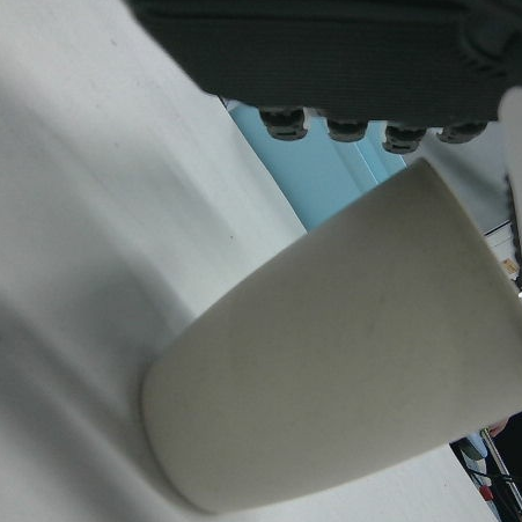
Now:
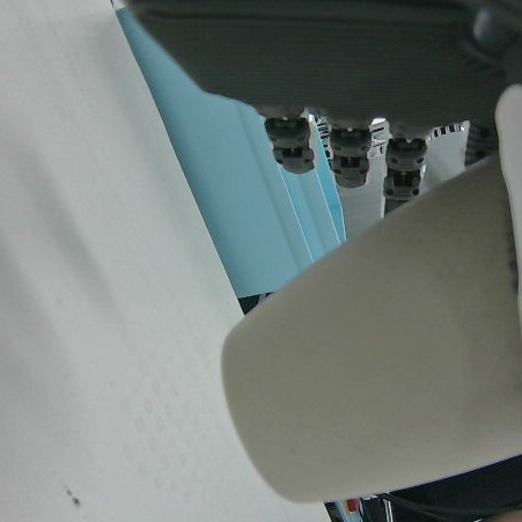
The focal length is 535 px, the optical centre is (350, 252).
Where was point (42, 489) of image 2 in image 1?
out of view
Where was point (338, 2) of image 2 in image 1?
on the gripper
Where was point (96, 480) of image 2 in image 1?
out of view
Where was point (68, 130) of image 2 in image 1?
[267, 247]
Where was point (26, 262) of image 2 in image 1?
hidden
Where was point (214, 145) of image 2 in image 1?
[336, 210]
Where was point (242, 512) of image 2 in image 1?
out of view
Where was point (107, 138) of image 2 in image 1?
[279, 240]
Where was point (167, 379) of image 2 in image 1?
hidden
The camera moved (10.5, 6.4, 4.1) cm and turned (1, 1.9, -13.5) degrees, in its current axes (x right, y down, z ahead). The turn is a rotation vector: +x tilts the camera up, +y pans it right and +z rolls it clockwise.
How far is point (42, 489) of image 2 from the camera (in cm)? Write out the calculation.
Match in image 1: out of view, so can't triangulate
Depth by eye ≈ 22.7 cm
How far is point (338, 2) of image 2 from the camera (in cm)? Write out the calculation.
Match in image 1: it moves with the camera, so can't triangulate
Depth by eye ≈ 7.1 cm
